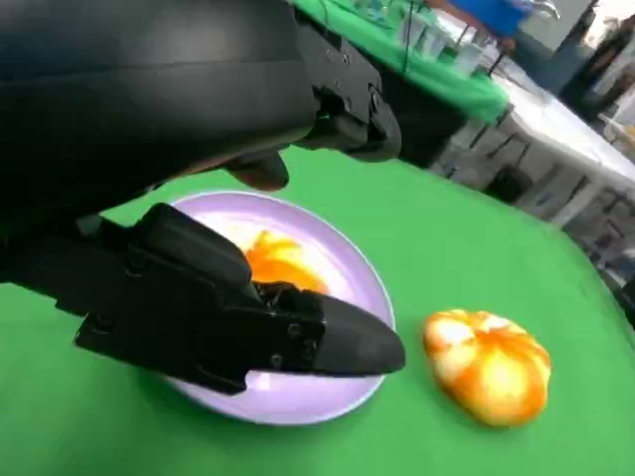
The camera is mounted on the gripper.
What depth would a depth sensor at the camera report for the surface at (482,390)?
28.3 centimetres.
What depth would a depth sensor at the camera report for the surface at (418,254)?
42.7 centimetres.
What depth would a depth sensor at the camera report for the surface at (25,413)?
18.9 centimetres.
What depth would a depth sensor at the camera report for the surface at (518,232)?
57.3 centimetres.
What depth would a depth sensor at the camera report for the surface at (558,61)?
131.6 centimetres.
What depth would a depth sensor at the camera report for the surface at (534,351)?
30.9 centimetres.
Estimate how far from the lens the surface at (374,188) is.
49.6 centimetres.
